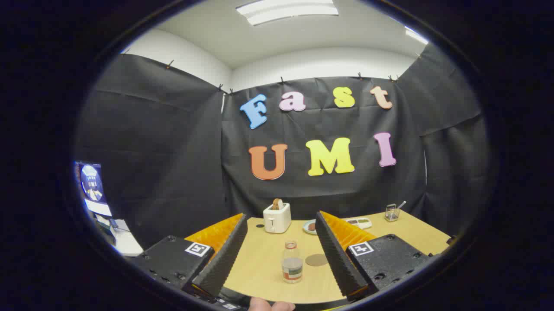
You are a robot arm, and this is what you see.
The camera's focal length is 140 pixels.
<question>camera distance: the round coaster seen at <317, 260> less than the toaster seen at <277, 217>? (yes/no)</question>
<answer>yes</answer>
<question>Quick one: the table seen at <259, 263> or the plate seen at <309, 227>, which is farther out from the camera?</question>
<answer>the plate</answer>
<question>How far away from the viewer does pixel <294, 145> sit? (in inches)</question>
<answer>43.2 inches</answer>
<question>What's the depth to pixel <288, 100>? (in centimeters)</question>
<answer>121.7 centimeters</answer>
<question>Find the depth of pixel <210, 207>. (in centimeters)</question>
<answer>96.7 centimeters</answer>
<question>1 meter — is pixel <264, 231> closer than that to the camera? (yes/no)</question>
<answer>yes</answer>
